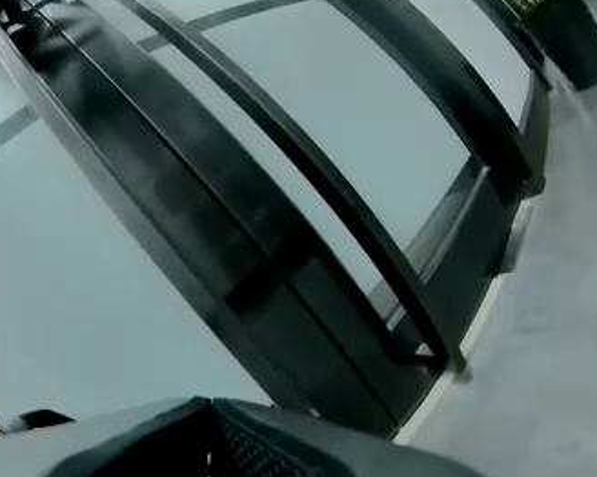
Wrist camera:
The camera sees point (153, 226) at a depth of 275 mm.
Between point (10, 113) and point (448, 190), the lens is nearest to point (10, 113).
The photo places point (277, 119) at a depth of 381 mm.
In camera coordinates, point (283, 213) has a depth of 442 mm.
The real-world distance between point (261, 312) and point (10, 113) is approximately 561 mm.
